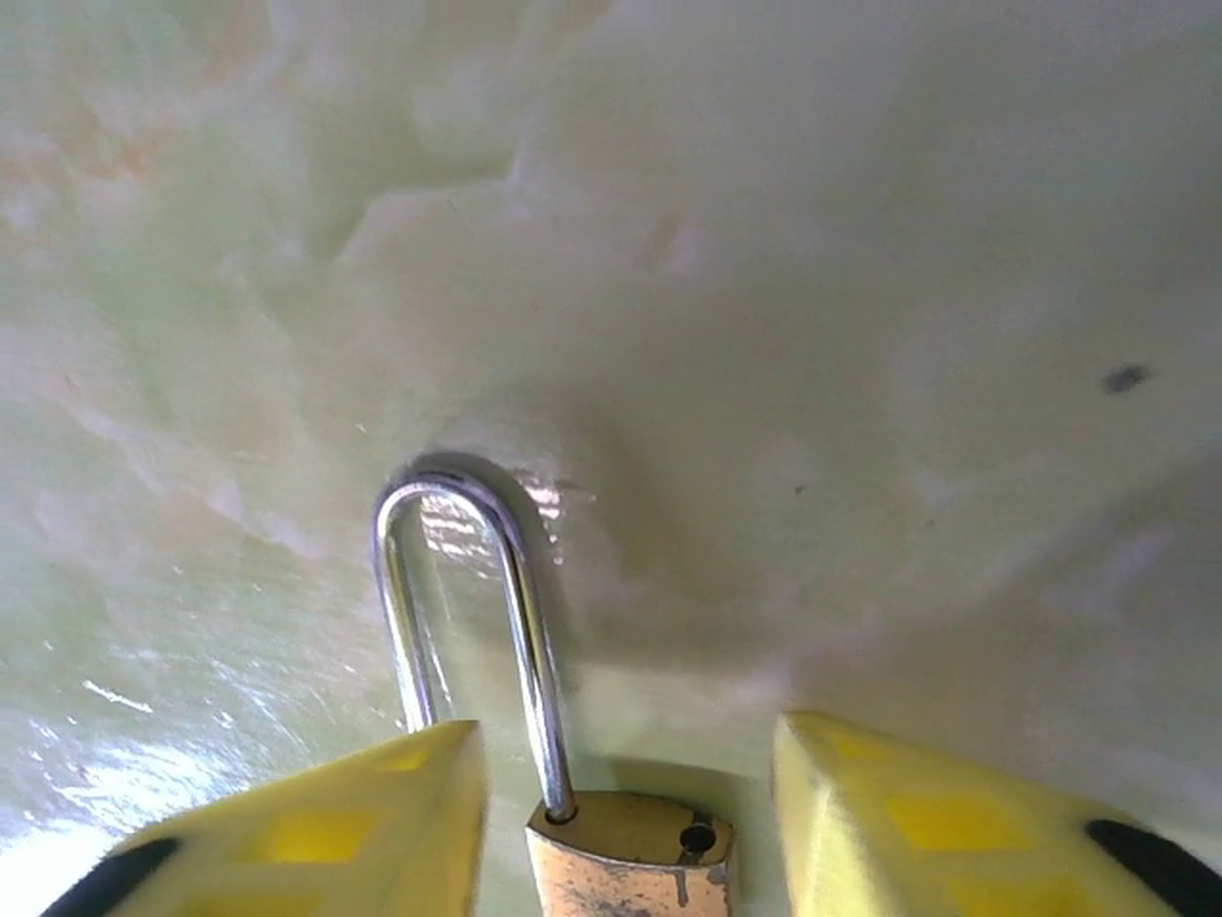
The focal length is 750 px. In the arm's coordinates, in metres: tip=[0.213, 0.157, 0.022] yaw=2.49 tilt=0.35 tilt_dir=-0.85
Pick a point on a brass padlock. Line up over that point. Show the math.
Brass padlock: at (627, 860)
Where the gripper would land: (659, 690)
Gap right in the picture ≈ -0.001 m
Gap up in the picture ≈ -0.021 m
Picture right, in the arm's axes = (cos(yaw), sin(yaw)) = (cos(2.49), sin(2.49)) = (-0.795, 0.606)
Picture up, in the arm's axes = (-sin(yaw), cos(yaw)) = (-0.606, -0.795)
Move = gap right * picture right + gap up * picture up = -0.001 * (-0.795, 0.606) + (-0.021) * (-0.606, -0.795) = (0.014, 0.016) m
Goal = tip + move = (0.213, 0.157) + (0.014, 0.016) = (0.227, 0.173) m
Distance to move = sqrt(0.014^2 + 0.016^2) = 0.021 m
Already lined up (within 0.02 m)? 0.021 >= 0.02, so no
